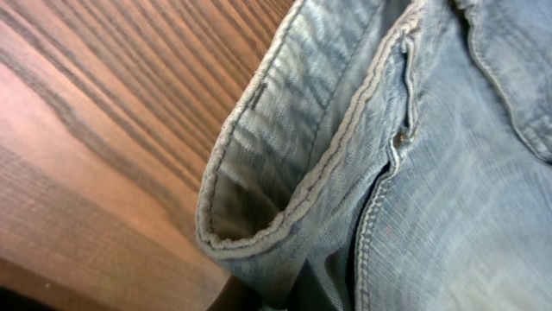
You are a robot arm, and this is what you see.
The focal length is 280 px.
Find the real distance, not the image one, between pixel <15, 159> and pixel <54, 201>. Close to 1.2 inches.
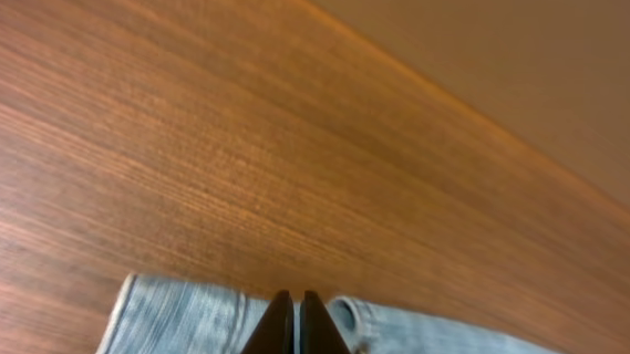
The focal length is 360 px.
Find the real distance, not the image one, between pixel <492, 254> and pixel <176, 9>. Close to 10.6 inches.
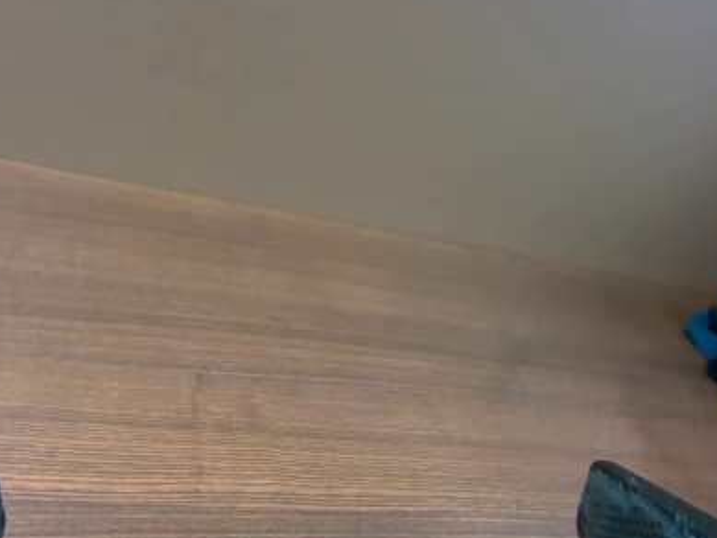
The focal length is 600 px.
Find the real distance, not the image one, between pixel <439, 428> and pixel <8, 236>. Close to 13.6 inches.
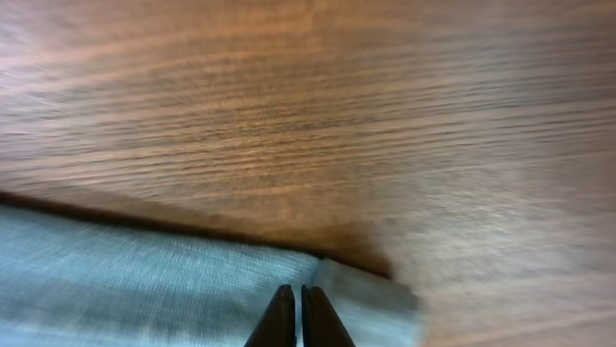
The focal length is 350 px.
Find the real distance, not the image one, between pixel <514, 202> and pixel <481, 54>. Close to 2.2 inches.
